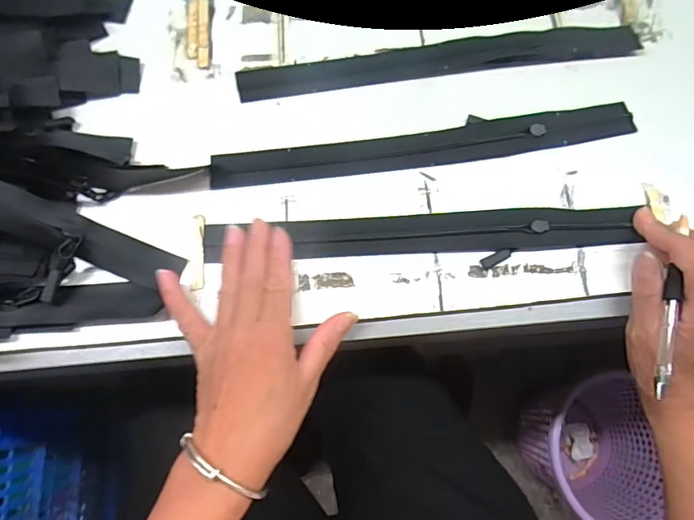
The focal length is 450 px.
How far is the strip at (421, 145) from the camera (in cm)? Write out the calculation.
Opposite edges: (211, 175), (634, 121)
Physical span ≈ 35.0 cm
Span in pixels = √((634 - 211)² + (175 - 121)²) = 426 px
Distance = focal length · physical span / span in pixels = 450 · 35.0 / 426 = 37.0 cm
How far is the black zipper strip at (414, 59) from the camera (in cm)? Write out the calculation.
Opposite edges: (236, 85), (637, 36)
Physical span ≈ 35.0 cm
Span in pixels = √((637 - 236)² + (85 - 36)²) = 404 px
Distance = focal length · physical span / span in pixels = 450 · 35.0 / 404 = 39.0 cm
